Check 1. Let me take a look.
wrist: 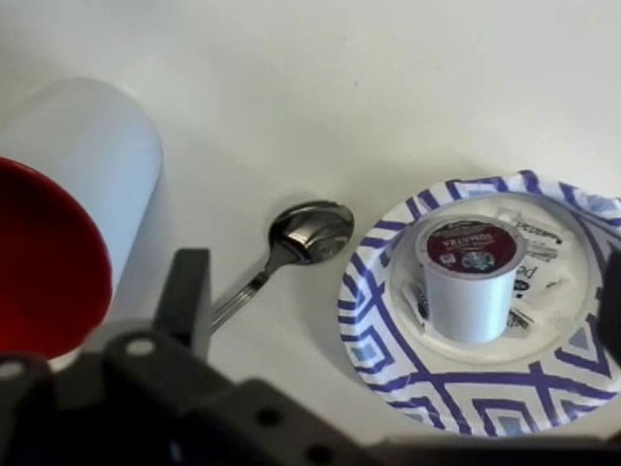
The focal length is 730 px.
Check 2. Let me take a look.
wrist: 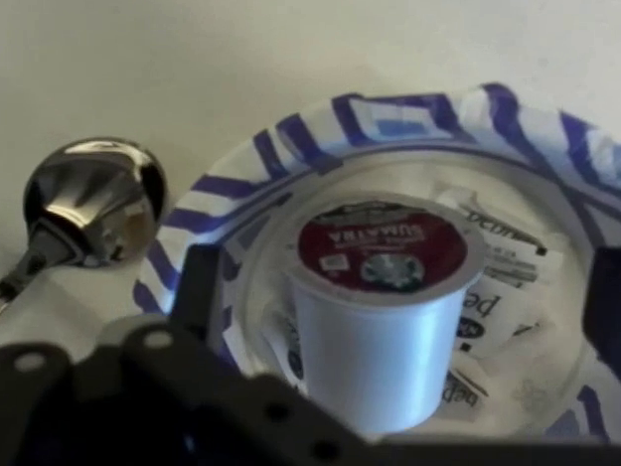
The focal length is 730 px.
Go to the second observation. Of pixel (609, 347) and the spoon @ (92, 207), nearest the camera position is pixel (609, 347).
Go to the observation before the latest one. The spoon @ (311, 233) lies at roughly 36 cm from the camera.
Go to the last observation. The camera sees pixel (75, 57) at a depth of 19 cm.
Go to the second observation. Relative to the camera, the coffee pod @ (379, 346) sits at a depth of 17 cm.
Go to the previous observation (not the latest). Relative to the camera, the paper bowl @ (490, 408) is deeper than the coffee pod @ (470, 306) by 6 cm.
